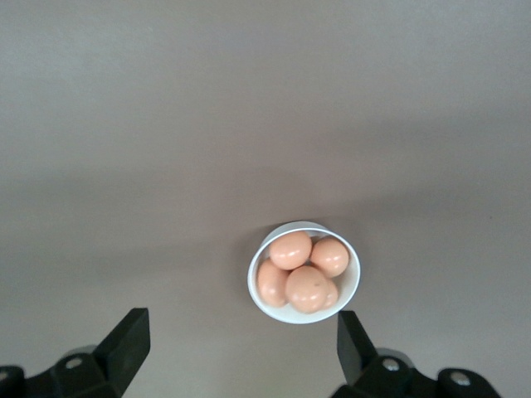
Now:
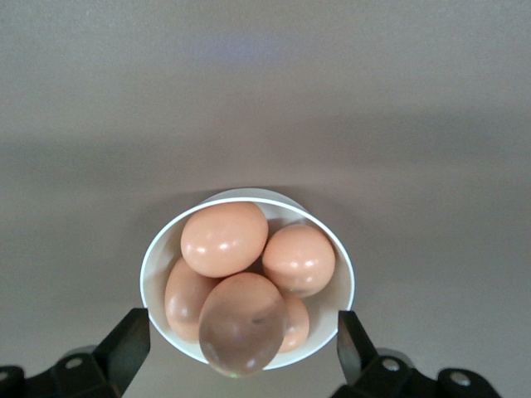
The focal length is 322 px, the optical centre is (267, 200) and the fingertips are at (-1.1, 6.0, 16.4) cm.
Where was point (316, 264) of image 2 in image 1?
[339, 258]
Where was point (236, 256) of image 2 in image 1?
[298, 258]
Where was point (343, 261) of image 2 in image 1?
[353, 256]
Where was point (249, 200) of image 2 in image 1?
[303, 229]
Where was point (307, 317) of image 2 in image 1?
[336, 290]
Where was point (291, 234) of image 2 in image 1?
[324, 243]
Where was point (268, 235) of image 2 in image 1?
[312, 245]
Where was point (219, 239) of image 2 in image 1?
[290, 250]
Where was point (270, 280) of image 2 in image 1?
[316, 268]
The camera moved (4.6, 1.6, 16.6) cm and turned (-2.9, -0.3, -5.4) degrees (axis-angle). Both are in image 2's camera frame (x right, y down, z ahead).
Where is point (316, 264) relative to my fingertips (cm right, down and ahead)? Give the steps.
Same point in image 1: (339, 258)
Lens distortion: small
Corrected for the turn = (339, 258) rotated by (2.9, 0.3, 5.4) degrees = (335, 248)
Shift in x = 335 - 316 = 19 px
Pixels from centre = 335 - 267 = 68 px
Depth = (focal length · move right - pixels from centre · move ahead) / shift = (322 · 4.6 - 68 · 16.6) / 19 = (1481.2 - 1128.8) / 19 = 352.4 / 19 = 18.5 cm
Right of the camera = (x - centre x) · depth / focal length = (316 - 267) · 18.5 / 322 = 2.8 cm
Down from the camera = (y - centre y) · depth / focal length = (264 - 200) · 18.5 / 322 = 3.7 cm
From the fingertips = (right, down, depth) - fingertips = (2.8, 3.7, 18.5) - (-1.1, 6.0, 16.4) = (3.9, -2.3, 2.1) cm
Is that point where the fingertips would close? no
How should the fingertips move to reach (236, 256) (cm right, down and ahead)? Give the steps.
Same point in image 1: (298, 258)
Lens distortion: small
Corrected for the turn = (298, 258) rotated by (2.9, 0.3, 5.4) degrees = (295, 244)
Shift in x = 295 - 236 = 59 px
Pixels from centre = 295 - 267 = 28 px
Depth = (focal length · move right - pixels from centre · move ahead) / shift = (322 · 4.6 - 28 · 16.6) / 59 = (1481.2 - 464.8) / 59 = 1016.4 / 59 = 17.2 cm
Right of the camera = (x - centre x) · depth / focal length = (236 - 267) · 17.2 / 322 = -1.7 cm
Down from the camera = (y - centre y) · depth / focal length = (256 - 200) · 17.2 / 322 = 3.0 cm
From the fingertips = (right, down, depth) - fingertips = (-1.7, 3.0, 17.2) - (-1.1, 6.0, 16.4) = (-0.6, -3.0, 0.8) cm
Is that point where the fingertips would close? no
